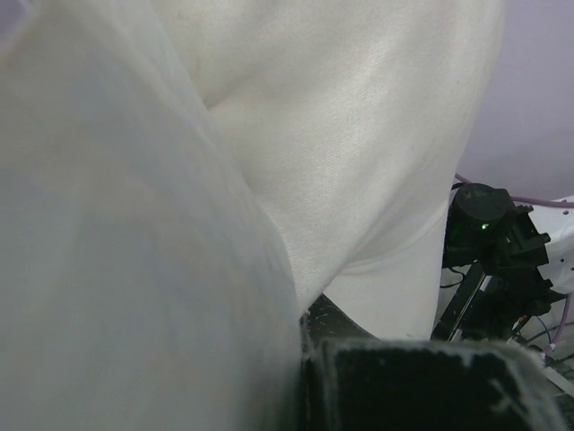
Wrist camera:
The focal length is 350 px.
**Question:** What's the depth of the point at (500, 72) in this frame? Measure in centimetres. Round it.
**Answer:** Roughly 71 cm.

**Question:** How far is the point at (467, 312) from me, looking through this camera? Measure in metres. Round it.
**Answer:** About 0.67 m.

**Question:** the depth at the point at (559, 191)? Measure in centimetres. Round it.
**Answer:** Depth: 76 cm.

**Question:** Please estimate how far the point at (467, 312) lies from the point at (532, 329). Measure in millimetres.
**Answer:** About 168 mm apart.

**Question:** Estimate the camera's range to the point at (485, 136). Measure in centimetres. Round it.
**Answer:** I'd estimate 79 cm.

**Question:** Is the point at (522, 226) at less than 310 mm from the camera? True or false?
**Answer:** False.

